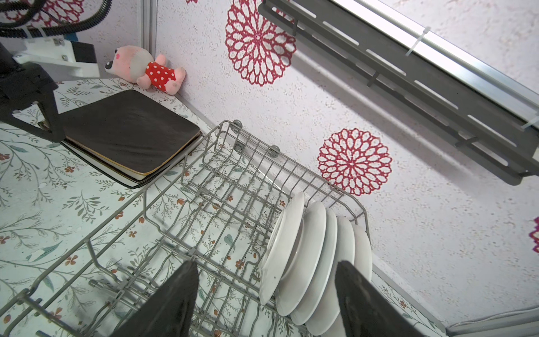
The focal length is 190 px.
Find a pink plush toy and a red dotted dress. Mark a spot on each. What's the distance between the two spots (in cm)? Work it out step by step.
Pink plush toy: pixel (133, 66), depth ~ 54.9 cm
Red dotted dress: pixel (160, 74), depth ~ 57.7 cm
Offset across the image ~ 6.2 cm
Depth offset = 57.7 - 54.9 = 2.8 cm
Total distance = sqrt(offset across the image**2 + depth offset**2) = sqrt(6.2**2 + 2.8**2) = 6.8 cm
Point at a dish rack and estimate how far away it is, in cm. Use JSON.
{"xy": [238, 181], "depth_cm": 50.0}
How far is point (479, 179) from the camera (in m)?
0.359
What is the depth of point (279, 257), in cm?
25.9
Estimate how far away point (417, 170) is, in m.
0.407
